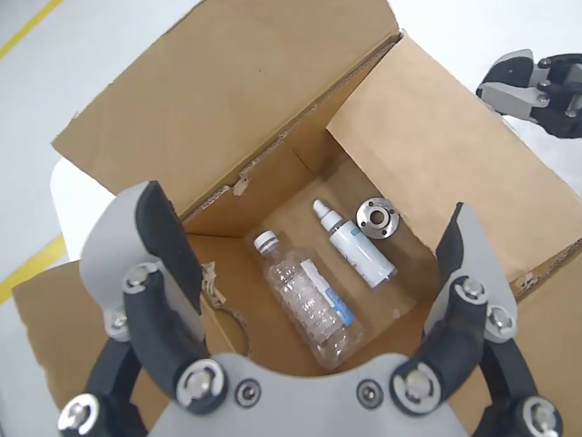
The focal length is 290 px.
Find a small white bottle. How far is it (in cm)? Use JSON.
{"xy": [355, 250], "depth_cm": 36.2}
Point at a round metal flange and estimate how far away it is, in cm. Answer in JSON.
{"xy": [378, 219], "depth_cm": 38.2}
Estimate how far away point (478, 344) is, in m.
0.069
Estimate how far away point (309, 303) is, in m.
0.379
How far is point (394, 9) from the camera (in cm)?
45.1
